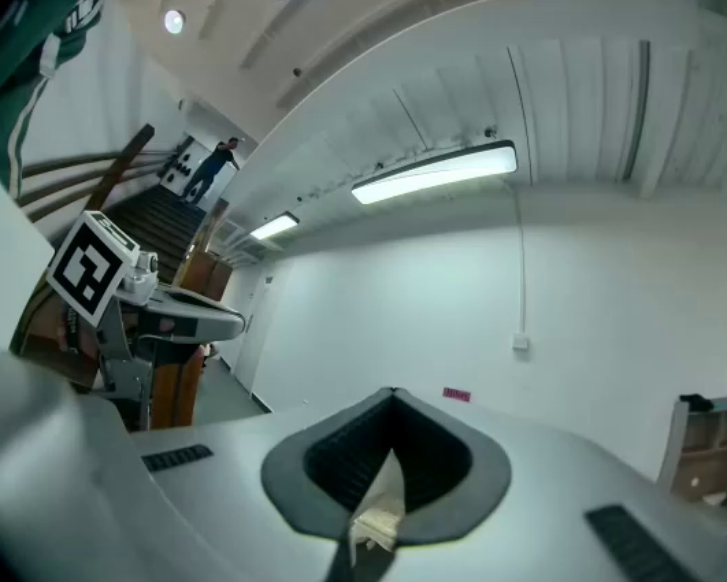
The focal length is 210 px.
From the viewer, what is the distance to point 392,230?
1955 mm

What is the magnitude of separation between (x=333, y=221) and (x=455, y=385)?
2.31 meters

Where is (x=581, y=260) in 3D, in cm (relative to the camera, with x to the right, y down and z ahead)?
(127.8, -18.7, 83.0)

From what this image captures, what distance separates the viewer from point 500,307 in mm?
1092

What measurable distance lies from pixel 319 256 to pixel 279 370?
1.47 metres

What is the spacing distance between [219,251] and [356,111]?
183.55 inches

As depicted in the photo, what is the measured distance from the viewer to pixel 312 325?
7.196 feet

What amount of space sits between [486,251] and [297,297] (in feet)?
7.16

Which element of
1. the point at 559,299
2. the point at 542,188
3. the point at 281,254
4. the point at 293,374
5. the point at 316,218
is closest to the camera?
the point at 559,299

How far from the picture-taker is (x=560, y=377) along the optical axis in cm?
74.2

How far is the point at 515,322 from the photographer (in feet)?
3.29

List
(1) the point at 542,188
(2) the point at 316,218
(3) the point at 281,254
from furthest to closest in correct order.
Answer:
(3) the point at 281,254
(2) the point at 316,218
(1) the point at 542,188

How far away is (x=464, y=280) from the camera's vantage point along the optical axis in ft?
4.30

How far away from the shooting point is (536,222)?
109.0 centimetres

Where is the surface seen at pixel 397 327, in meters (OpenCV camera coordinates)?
(0.253, 0.278, 1.516)

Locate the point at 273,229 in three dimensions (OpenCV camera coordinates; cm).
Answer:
(-116.3, -78.0, 253.2)

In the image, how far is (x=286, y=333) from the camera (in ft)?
8.16

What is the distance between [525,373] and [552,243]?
0.84 meters

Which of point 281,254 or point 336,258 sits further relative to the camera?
point 281,254

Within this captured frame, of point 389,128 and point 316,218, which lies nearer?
point 389,128

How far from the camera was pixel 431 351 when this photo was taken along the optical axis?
1.28 meters

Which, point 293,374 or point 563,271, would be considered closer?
point 563,271

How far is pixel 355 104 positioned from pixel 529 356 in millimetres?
1726
